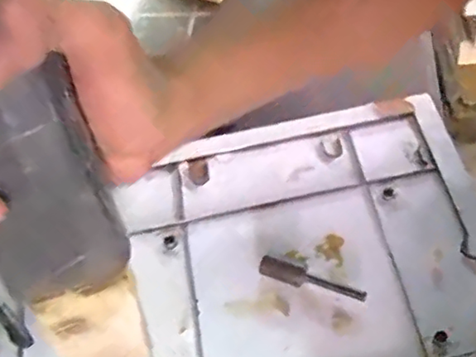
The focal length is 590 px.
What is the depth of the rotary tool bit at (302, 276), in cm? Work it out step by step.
Opposite edges: (259, 261), (364, 301)
True size ≈ 8.6 cm
Size in the image = √((364 − 259)² + (301 − 261)²) = 112 px
Depth = focal length × true size / size in the image = 590 × 8.6 / 112 = 45.3 cm
